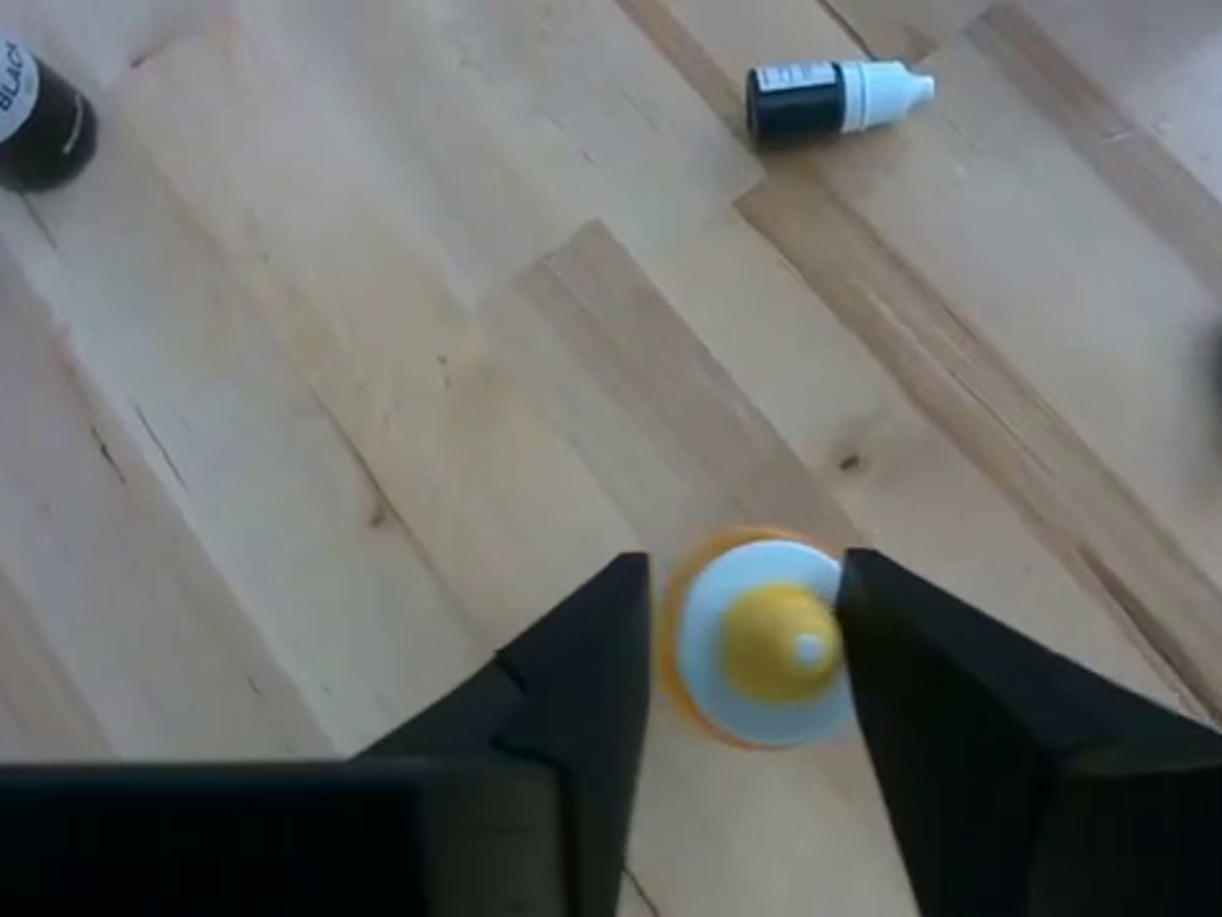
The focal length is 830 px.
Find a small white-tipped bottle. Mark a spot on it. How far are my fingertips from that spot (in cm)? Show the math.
Where the fingertips would meet: at (767, 597), depth ≈ 10.9 cm
Small white-tipped bottle: at (828, 98), depth ≈ 20.8 cm
Forward = object depth − fingertip depth = 20.8 − 10.9 = 9.9 cm
Right of the fingertips ≈ 2.5 cm
Down from the fingertips ≈ -10.9 cm
Straight-line distance = √(forward² + right² + down²) = √(9.9² + 2.5² + (-10.9)²) = 14.9 cm
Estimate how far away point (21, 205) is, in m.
0.229
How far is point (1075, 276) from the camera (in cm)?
21.4
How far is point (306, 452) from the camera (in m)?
0.214
